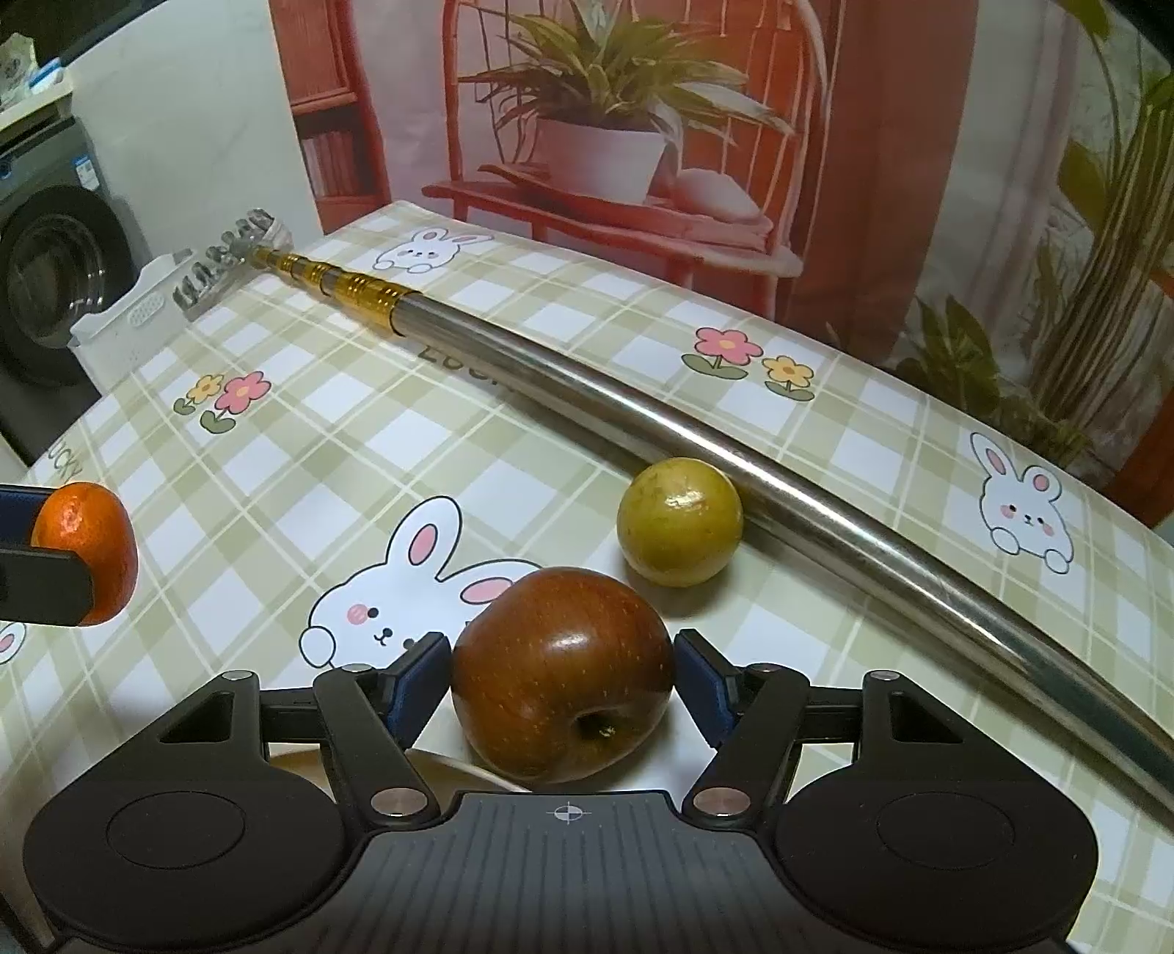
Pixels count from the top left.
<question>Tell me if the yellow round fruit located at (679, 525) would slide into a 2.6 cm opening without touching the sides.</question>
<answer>nope</answer>
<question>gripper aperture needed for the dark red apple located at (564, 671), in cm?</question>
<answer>6</answer>
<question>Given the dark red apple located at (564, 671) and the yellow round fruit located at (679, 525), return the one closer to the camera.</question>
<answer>dark red apple</answer>
